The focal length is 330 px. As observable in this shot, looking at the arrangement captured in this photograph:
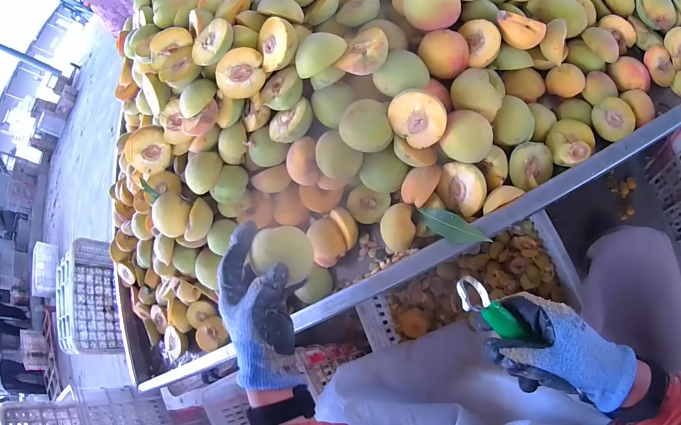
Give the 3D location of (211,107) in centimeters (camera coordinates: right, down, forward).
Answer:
(-16.5, -13.3, 38.6)

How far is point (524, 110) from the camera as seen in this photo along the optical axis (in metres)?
0.333

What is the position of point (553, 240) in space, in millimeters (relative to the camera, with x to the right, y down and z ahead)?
(329, 39, 441)

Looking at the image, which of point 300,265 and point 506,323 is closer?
point 506,323

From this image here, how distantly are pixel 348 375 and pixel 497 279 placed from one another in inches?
12.01

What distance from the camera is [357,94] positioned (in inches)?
15.56

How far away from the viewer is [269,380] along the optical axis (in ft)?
0.920

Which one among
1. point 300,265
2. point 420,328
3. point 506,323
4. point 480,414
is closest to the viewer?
point 506,323

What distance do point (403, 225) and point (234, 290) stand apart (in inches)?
8.03

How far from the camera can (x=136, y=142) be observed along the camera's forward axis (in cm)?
43.0

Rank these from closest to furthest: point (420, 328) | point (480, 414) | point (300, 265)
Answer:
point (300, 265) < point (480, 414) < point (420, 328)

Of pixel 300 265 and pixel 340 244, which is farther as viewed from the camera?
pixel 340 244

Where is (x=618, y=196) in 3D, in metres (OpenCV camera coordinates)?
(0.682, -0.057, 0.615)

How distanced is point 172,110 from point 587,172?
539mm

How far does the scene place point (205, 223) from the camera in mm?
460

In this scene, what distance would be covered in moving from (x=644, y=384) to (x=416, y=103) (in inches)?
13.44

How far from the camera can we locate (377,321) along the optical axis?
58.0 cm

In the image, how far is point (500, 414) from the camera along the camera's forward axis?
1.178 ft

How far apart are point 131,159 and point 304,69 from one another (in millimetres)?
307

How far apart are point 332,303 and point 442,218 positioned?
16.6 centimetres

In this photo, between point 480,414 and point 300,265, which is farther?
point 480,414

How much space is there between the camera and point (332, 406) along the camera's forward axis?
0.434 m

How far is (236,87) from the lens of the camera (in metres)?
0.378
